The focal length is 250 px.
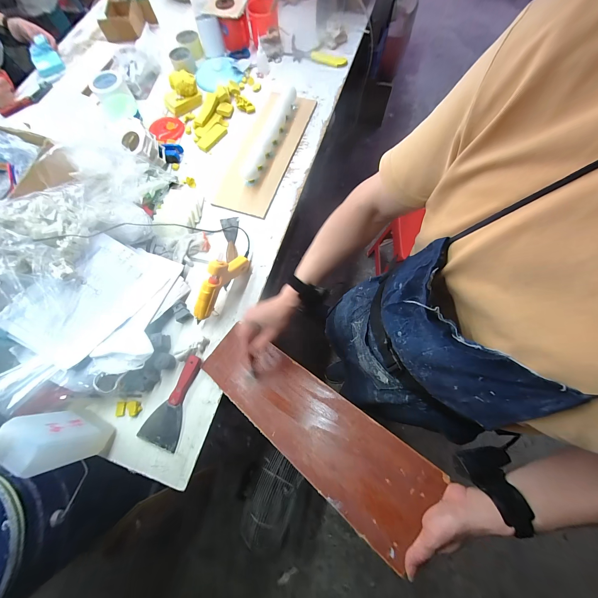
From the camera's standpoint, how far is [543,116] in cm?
18.1

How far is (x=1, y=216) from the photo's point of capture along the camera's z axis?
555 millimetres

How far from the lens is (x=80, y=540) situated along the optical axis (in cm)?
63.0

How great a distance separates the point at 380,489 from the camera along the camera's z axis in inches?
15.84

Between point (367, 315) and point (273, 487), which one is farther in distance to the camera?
point (273, 487)

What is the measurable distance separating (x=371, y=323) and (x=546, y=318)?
28.8 cm

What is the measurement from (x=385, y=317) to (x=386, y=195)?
0.629 ft

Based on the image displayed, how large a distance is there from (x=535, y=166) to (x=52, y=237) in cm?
84.9

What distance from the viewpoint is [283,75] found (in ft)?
3.198

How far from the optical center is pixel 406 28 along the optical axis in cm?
168.6

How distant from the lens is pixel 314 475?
44.1cm

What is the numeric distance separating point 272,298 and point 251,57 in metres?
1.077

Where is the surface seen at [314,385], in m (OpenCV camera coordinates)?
(0.032, 0.176, 0.519)

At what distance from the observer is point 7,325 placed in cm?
55.6

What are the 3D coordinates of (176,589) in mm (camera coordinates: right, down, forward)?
(-552, 1305, 1138)

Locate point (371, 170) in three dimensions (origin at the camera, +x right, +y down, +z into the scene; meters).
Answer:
(0.584, -1.036, 2.047)

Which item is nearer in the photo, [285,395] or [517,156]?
[517,156]

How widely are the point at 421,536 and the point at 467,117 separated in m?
0.503

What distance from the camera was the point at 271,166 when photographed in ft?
2.784

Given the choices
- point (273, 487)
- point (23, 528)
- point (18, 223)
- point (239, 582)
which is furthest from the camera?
point (239, 582)

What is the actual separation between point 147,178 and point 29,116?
66.8cm

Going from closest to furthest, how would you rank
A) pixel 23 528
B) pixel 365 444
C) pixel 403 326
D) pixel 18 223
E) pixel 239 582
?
1. pixel 403 326
2. pixel 365 444
3. pixel 23 528
4. pixel 18 223
5. pixel 239 582

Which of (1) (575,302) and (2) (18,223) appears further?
(2) (18,223)
